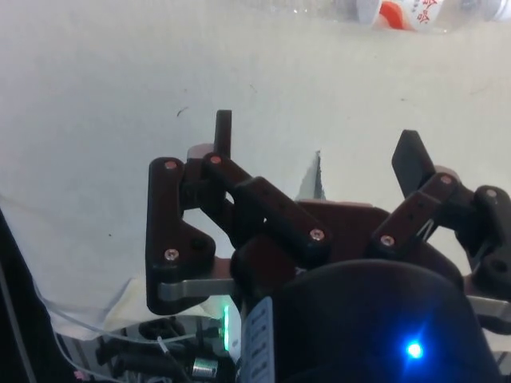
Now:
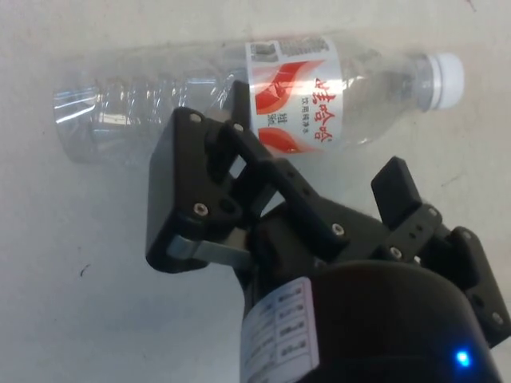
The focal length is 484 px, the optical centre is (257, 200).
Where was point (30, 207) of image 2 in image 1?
[162, 45]
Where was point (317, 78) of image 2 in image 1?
out of view
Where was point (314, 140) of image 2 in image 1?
[415, 20]
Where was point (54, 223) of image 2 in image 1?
[175, 63]
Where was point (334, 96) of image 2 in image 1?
out of view
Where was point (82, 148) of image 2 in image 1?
out of view
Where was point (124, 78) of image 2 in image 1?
out of view
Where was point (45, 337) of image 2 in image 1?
[127, 167]
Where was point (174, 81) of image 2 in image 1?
out of view
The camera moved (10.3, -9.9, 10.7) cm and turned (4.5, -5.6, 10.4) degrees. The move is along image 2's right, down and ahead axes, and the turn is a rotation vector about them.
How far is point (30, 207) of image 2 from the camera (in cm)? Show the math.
In image 1: (162, 45)
Lens distortion: small
With the camera's turn undone = (162, 45) rotated by (-4.5, 5.6, -10.4) degrees = (190, 103)
Disparity in x = 190 - 30 = 160 px
Pixels from centre = 190 - 257 = -67 px
Depth = (focal length × move right - pixels from centre × move ahead) / disparity = (484 × 10.3 - (-67) × 10.7) / 160 = (4985.2 - (-716.9)) / 160 = 5702.1 / 160 = 35.6 cm
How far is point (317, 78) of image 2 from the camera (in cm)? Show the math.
In image 1: out of view, so can't triangulate
Depth by eye ≈ 25.0 cm
